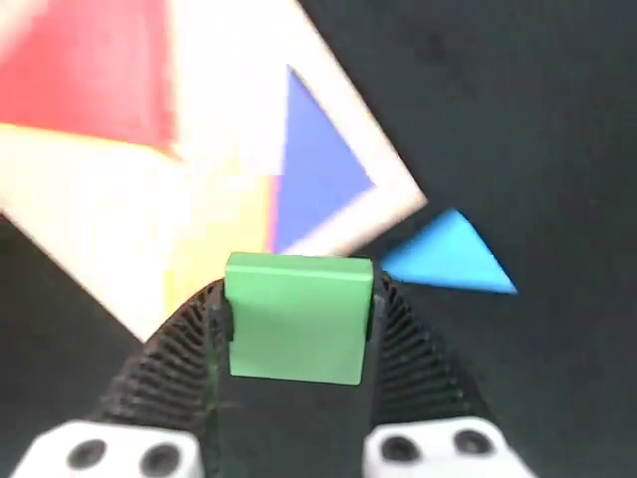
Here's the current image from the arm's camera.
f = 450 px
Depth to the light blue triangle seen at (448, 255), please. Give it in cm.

Around 16.8 cm.

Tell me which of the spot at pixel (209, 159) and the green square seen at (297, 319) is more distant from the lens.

The spot at pixel (209, 159).

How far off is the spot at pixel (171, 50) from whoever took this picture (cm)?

About 14.4 cm from the camera.

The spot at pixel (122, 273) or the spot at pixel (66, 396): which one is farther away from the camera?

The spot at pixel (66, 396) is deeper.

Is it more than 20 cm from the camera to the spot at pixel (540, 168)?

No.

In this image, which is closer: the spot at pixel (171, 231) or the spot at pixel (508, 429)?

The spot at pixel (171, 231) is nearer the lens.

